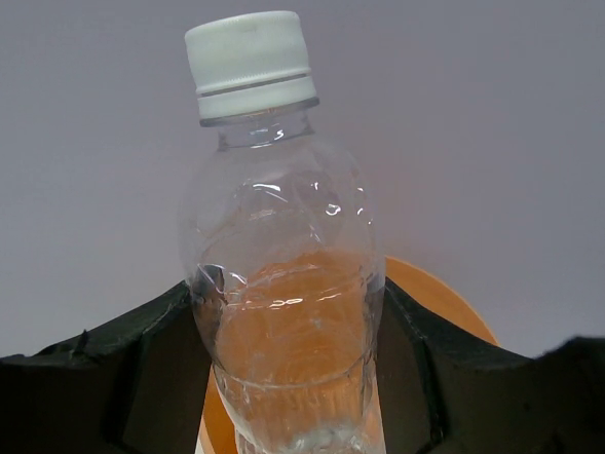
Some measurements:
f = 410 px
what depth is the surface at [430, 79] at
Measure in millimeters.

approx. 271mm

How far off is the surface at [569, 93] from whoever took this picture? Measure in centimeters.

approx. 28.0cm

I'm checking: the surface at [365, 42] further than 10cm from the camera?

yes

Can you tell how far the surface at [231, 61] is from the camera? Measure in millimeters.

approx. 106mm

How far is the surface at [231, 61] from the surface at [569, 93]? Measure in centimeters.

approx. 27.6cm

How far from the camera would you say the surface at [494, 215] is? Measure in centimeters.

approx. 36.1cm

